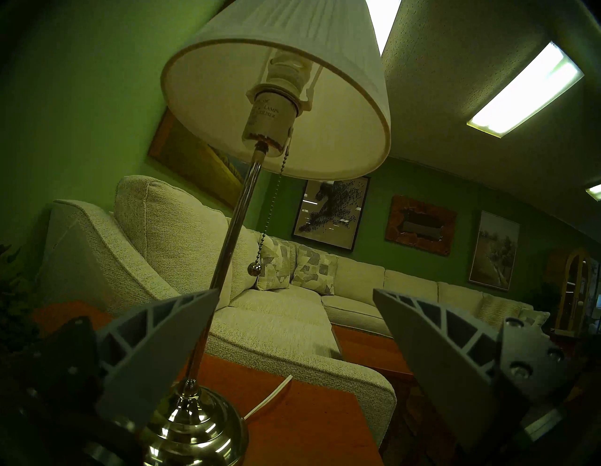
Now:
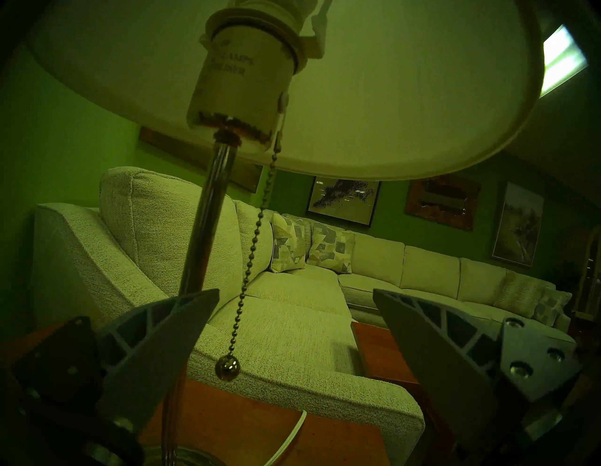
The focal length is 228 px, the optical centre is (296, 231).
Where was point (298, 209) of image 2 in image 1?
[284, 233]
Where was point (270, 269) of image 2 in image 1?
[255, 287]
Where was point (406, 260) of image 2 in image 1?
[386, 283]
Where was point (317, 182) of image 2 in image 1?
[302, 210]
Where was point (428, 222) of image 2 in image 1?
[407, 247]
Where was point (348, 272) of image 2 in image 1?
[331, 293]
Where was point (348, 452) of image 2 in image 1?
[329, 408]
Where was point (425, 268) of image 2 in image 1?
[404, 291]
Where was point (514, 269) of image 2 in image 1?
[490, 292]
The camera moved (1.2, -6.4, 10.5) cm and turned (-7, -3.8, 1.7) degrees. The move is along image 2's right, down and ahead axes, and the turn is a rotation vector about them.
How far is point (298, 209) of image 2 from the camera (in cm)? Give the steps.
Same point in image 1: (284, 233)
Lens distortion: small
Corrected for the turn = (284, 233) rotated by (7, 3.8, -1.7) degrees = (299, 205)
Disparity in y = 205 - 209 = -4 px, too small to triangulate
Depth: about 271.1 cm
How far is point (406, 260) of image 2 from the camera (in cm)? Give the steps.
Same point in image 1: (386, 283)
Lens distortion: small
Corrected for the turn = (386, 283) rotated by (7, 3.8, -1.7) degrees = (403, 252)
Disparity in y = 252 - 260 = -8 px, too small to triangulate
Depth: about 237.2 cm
